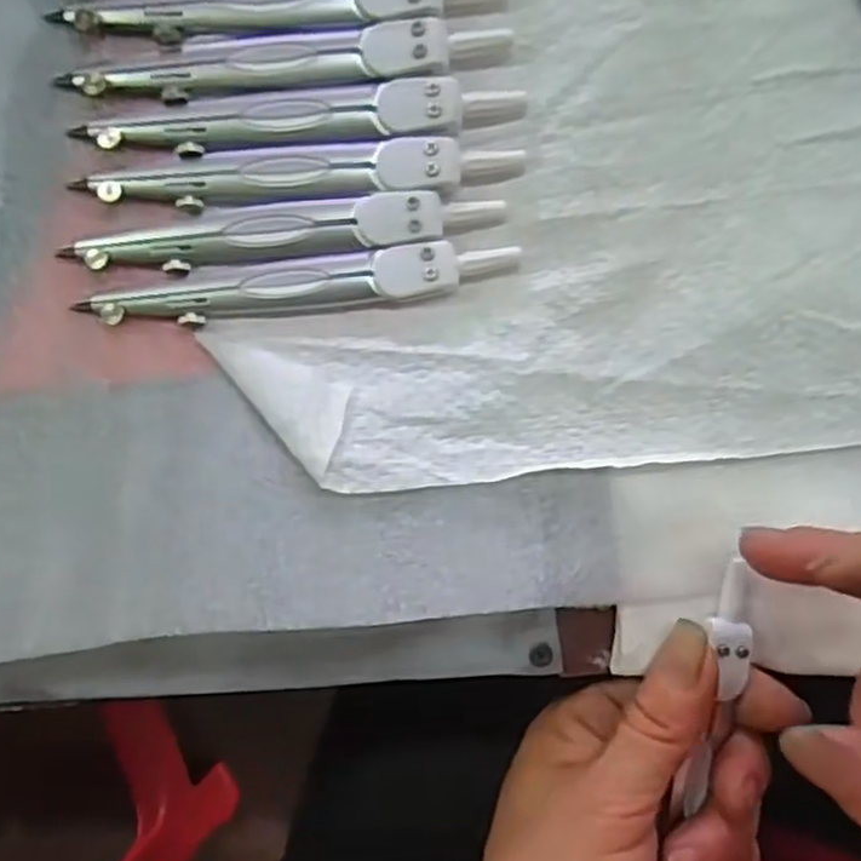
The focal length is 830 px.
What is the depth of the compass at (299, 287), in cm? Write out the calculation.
Opposite edges: (82, 311), (521, 252)
Actual size ≈ 12.9 cm
Size in pixels = √((521 − 82)² + (311 − 252)²) = 443 px
Depth = focal length × actual size / size in pixels = 830 × 12.9 / 443 = 24.2 cm
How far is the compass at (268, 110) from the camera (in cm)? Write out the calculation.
Opposite edges: (88, 139), (526, 96)
Actual size ≈ 12.6 cm
Size in pixels = √((526 − 88)² + (139 − 96)²) = 440 px
Depth = focal length × actual size / size in pixels = 830 × 12.6 / 440 = 23.8 cm
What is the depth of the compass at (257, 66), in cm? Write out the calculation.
Opposite edges: (70, 89), (513, 34)
Actual size ≈ 12.7 cm
Size in pixels = √((513 − 70)² + (89 − 34)²) = 446 px
Depth = focal length × actual size / size in pixels = 830 × 12.7 / 446 = 23.6 cm
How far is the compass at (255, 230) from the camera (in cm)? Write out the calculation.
Opposite edges: (61, 256), (504, 205)
Actual size ≈ 13.0 cm
Size in pixels = √((504 − 61)² + (256 − 205)²) = 446 px
Depth = focal length × actual size / size in pixels = 830 × 13.0 / 446 = 24.2 cm
